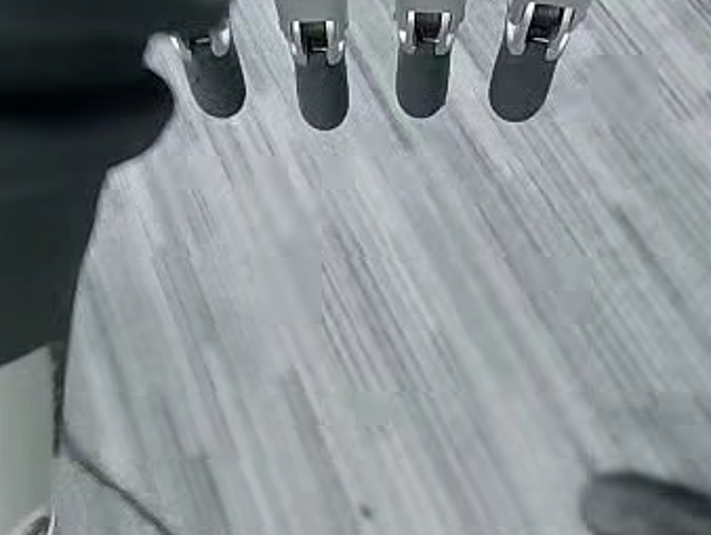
- camera proximity point <194, 394> vs point <562, 479>: point <562, 479>
- nearest to cam (point <257, 243>|point <30, 359>): point <30, 359>
- estimated 3D distance, point <510, 512> to point <30, 359>: 604 millimetres
- distant one of point <533, 7>, point <510, 512>: point <510, 512>
